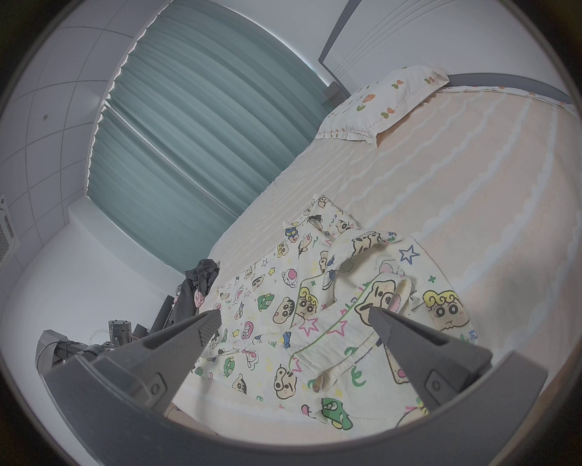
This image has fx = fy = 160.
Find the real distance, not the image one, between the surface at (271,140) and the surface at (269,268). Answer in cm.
Straight line: 142.8 cm.
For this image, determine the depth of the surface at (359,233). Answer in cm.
Looks like 21.2 cm.
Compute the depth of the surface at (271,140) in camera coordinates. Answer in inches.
Depth: 55.0 in.
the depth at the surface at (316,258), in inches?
The camera is 10.2 in from the surface at (316,258).
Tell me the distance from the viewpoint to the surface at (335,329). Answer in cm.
Its depth is about 15.4 cm.
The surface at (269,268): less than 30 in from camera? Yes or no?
yes
